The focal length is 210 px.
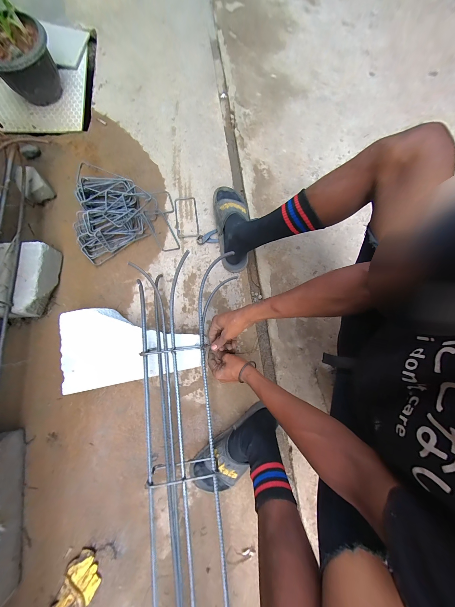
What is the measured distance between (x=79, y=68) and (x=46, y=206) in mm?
634

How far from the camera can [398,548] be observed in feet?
0.64

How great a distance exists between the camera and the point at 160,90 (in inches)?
33.44

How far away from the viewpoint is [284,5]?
1076mm

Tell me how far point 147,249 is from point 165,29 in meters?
1.09

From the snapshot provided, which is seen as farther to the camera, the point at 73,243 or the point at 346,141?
the point at 346,141

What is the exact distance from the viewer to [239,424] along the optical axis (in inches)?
21.80

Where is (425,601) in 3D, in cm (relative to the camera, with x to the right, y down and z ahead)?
(16.2, 24.3, 17.0)

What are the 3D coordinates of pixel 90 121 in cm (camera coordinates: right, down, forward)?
(-53.4, -70.6, 81.0)

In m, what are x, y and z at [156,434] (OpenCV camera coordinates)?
(-0.189, 0.348, 0.553)

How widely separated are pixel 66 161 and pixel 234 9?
1.14 meters

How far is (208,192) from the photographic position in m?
0.74

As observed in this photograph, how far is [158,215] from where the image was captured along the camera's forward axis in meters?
0.70

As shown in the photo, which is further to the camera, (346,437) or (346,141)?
(346,141)

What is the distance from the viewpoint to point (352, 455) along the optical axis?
0.29 meters

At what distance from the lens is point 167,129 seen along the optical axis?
2.670 feet

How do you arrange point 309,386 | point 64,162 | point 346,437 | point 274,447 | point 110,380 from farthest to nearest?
point 64,162 → point 309,386 → point 110,380 → point 274,447 → point 346,437

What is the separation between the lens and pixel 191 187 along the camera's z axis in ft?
2.41

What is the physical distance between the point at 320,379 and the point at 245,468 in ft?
0.97

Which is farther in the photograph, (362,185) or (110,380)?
(110,380)

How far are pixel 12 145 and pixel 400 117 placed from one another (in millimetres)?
1437

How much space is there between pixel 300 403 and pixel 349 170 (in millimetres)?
448

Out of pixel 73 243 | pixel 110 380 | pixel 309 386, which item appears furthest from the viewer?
pixel 73 243
